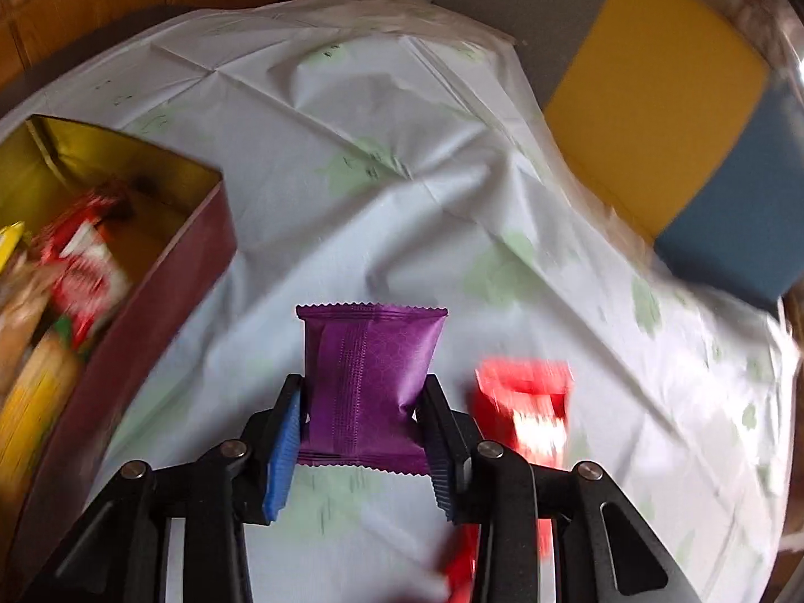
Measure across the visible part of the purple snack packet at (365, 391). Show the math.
Actual span ≈ 5.0 cm
Edge pixels: (361, 465), (372, 304)
Span in pixels = √((372 - 361)² + (465 - 304)²) = 161 px
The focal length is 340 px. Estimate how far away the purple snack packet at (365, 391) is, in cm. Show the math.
Depth = focal length × actual span / span in pixels = 340 × 5.0 / 161 = 10.6 cm
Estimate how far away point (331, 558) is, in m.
0.12
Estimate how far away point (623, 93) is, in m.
0.44
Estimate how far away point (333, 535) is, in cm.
12.4
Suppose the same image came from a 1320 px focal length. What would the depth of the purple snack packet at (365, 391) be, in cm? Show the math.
Depth = focal length × actual span / span in pixels = 1320 × 5.0 / 161 = 41.0 cm
